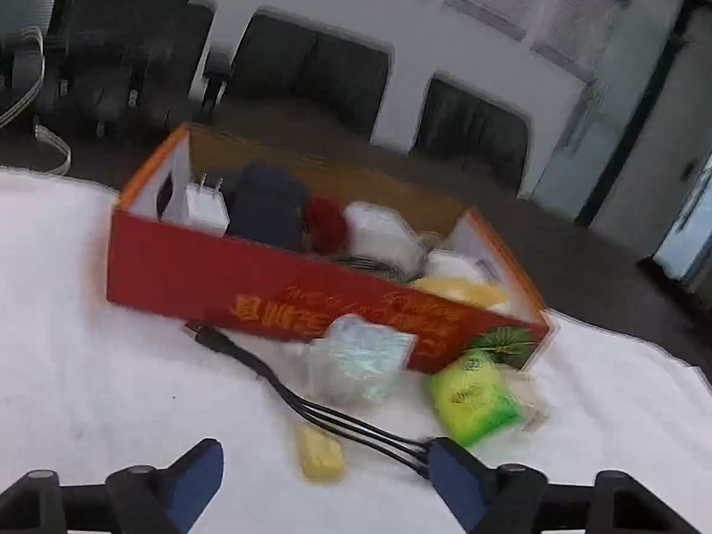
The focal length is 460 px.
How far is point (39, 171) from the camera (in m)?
0.397
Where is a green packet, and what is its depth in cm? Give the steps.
Position in the image: (474, 403)
Endpoints: (439, 418), (503, 380)
Apparent size = √((503 - 439)² + (418 - 380)²) = 74 px
True size ≈ 5.1 cm
Distance from the camera = focal length × true size / apparent size = 460 × 5.1 / 74 = 31.7 cm
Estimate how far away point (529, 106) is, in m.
2.594
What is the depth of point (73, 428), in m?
0.205
